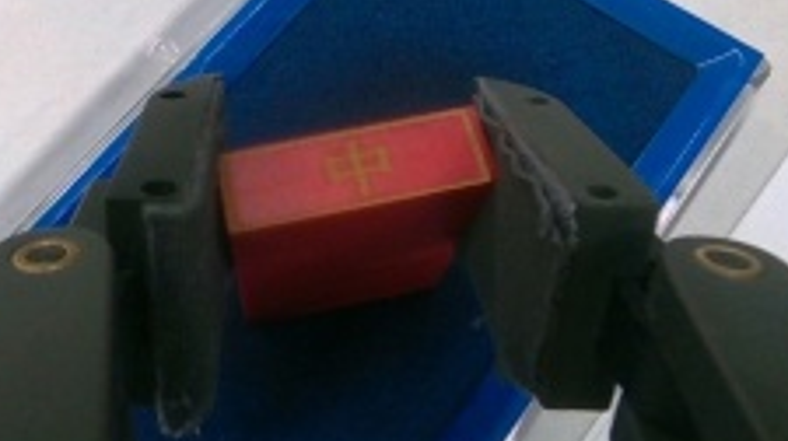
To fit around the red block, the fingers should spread 34 millimeters.
